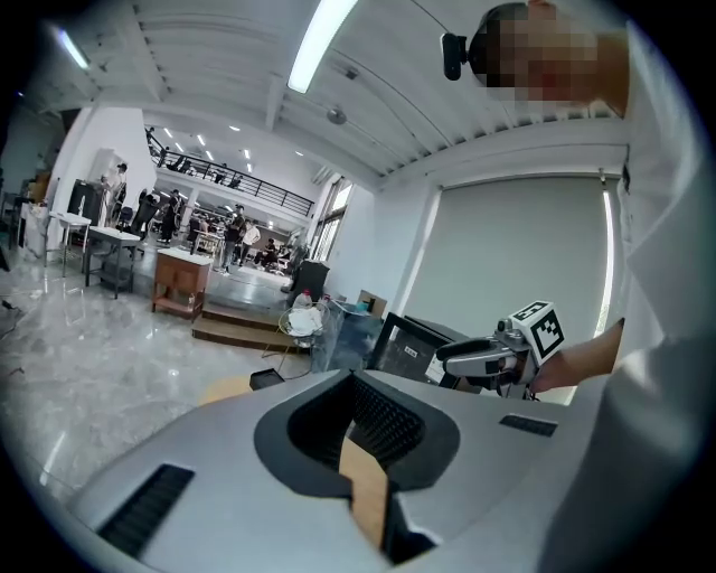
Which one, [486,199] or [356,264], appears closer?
[486,199]

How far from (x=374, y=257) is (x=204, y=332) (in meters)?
2.32

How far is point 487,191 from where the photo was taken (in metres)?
1.35

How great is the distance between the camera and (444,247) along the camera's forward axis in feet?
5.51

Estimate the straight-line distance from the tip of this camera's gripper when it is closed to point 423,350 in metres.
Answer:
0.58

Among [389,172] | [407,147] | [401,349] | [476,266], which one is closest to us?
[401,349]

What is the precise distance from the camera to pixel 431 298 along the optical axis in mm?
1679

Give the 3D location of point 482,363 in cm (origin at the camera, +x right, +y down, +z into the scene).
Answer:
(17.1, 10.4, 18.3)

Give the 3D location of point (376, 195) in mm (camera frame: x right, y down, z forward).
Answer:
(380, -1608, 2782)

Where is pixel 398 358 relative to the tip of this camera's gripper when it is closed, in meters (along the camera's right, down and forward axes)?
(0.178, 0.258, 0.565)

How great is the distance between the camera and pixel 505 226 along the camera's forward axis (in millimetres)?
1173

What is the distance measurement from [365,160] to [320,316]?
7.965 feet

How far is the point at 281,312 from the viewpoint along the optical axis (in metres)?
2.53

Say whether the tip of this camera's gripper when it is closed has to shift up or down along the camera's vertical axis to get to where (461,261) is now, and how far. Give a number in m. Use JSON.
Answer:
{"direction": "up", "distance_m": 0.292}

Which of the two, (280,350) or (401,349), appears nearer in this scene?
(401,349)

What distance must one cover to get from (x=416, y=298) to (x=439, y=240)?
710 mm

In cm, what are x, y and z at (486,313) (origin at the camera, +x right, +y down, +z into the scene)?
(108.8, 23.5, 119.0)

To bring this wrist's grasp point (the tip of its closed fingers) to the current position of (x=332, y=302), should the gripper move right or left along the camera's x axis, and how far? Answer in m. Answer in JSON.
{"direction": "left", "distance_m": 0.257}

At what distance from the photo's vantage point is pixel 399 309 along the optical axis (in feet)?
6.29

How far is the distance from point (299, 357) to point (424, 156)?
3043mm

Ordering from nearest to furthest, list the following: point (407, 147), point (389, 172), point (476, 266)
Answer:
point (476, 266) < point (407, 147) < point (389, 172)

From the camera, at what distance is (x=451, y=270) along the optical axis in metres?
1.56

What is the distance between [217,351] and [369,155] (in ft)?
10.45

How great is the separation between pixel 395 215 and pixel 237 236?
3469 millimetres

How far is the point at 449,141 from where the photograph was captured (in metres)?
1.40

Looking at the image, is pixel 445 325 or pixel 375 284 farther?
pixel 375 284

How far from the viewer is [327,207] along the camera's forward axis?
6268mm
